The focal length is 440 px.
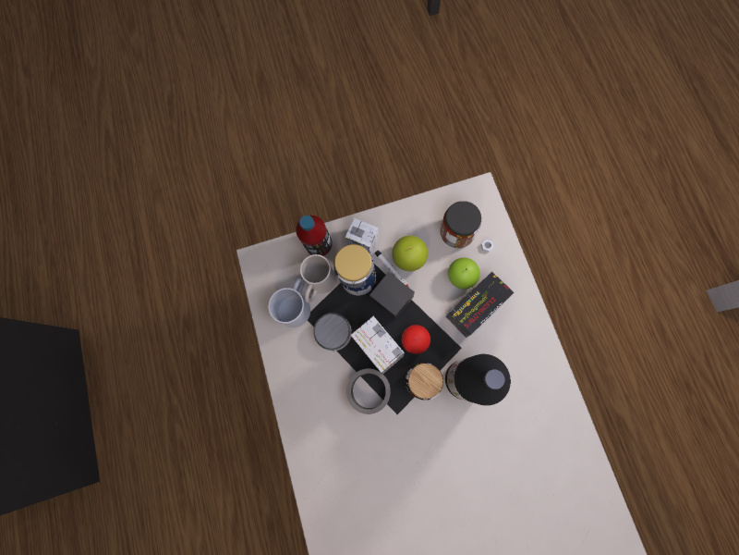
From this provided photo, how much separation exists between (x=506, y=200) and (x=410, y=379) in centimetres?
114.4

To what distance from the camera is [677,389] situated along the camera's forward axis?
5.111 ft

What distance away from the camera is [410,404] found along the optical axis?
98.0 cm

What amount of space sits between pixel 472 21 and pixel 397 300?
1.608m

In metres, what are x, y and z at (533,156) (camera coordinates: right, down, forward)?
(0.675, -0.497, 1.796)

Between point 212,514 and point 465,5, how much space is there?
2349 mm

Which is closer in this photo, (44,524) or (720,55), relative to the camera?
(44,524)

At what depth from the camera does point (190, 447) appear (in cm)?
160.9

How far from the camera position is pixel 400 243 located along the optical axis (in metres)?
0.995

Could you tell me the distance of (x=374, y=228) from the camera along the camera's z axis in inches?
39.93

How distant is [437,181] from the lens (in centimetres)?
179.5

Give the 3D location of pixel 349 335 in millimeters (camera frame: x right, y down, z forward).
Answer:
(-45, 131, 991)

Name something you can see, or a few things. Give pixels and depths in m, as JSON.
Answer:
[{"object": "jar", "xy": [424, 381], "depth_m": 0.849}, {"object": "bottle", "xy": [478, 379], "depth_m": 0.716}, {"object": "box", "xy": [378, 345], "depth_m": 0.857}]

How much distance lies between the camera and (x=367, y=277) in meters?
0.915

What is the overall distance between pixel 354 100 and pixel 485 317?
1.328m

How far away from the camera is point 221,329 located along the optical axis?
170.4cm

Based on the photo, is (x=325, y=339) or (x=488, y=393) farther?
(x=325, y=339)

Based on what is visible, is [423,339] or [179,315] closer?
[423,339]
